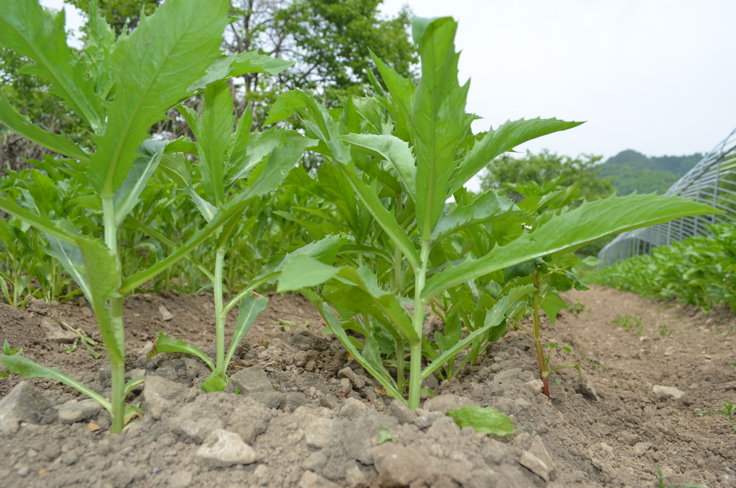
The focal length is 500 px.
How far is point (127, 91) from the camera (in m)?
0.371
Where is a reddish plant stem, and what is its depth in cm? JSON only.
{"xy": [539, 336], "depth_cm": 53.6}
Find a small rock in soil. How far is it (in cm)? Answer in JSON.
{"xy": [224, 450], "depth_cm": 35.7}
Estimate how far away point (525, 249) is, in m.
0.405
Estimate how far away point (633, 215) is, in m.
0.390
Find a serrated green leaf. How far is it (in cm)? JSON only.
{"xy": [569, 233], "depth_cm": 39.9}
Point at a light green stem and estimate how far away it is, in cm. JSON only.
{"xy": [115, 327], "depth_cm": 38.6}
